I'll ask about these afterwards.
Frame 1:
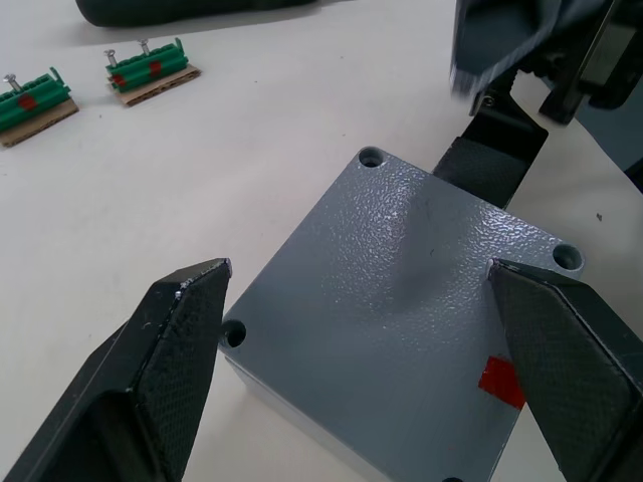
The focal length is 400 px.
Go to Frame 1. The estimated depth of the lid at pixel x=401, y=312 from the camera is 100mm.
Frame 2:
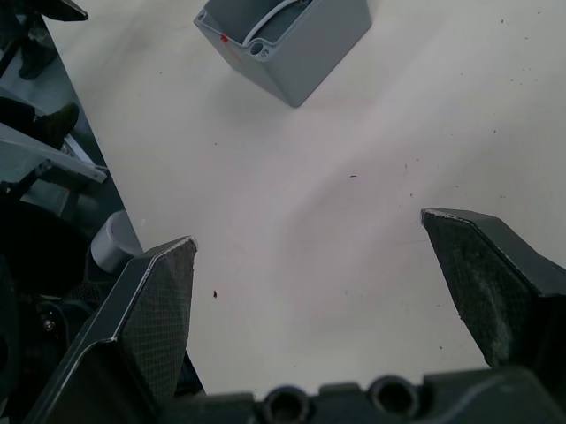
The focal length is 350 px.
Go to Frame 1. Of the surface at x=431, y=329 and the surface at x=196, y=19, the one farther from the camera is the surface at x=196, y=19.
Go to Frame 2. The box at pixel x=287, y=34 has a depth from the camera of 167mm.
